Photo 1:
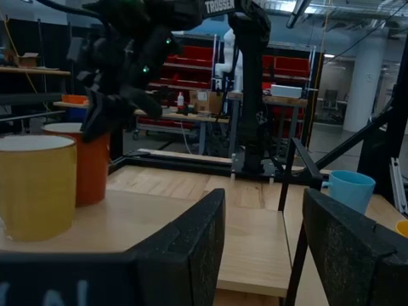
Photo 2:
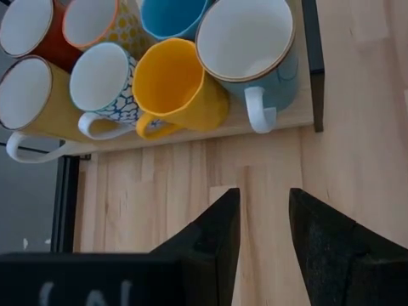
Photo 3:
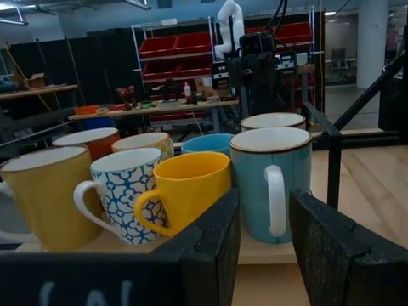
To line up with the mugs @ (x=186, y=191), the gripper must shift left.
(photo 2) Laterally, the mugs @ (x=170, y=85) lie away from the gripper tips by 0.101 m to the left.
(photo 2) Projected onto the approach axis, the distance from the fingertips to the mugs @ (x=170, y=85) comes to 0.245 m.
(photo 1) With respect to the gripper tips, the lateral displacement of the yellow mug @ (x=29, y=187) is 0.256 m to the left.
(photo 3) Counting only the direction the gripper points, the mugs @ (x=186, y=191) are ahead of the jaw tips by 0.156 m.
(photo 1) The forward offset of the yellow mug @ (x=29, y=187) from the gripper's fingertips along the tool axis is 0.182 m.
